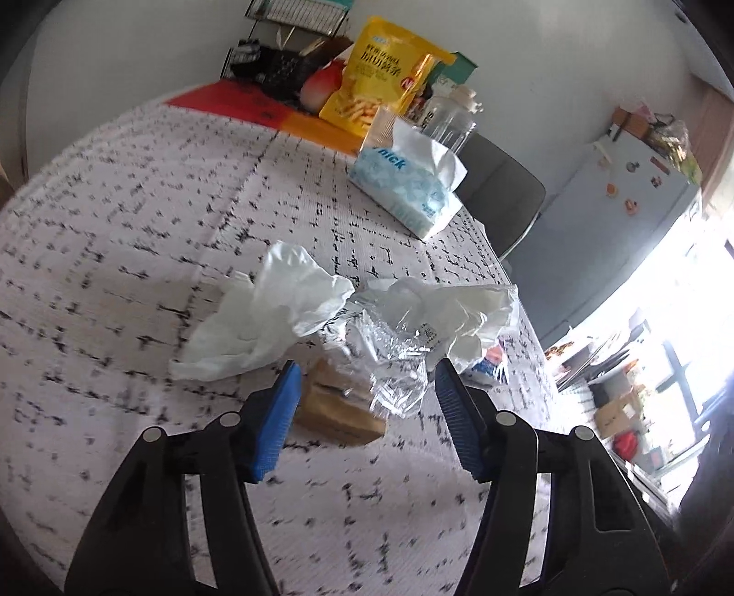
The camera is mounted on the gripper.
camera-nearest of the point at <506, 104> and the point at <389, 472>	point at <389, 472>
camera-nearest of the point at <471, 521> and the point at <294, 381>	point at <294, 381>
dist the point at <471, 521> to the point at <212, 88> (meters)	0.808
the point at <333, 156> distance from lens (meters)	0.413
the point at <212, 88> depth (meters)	0.435
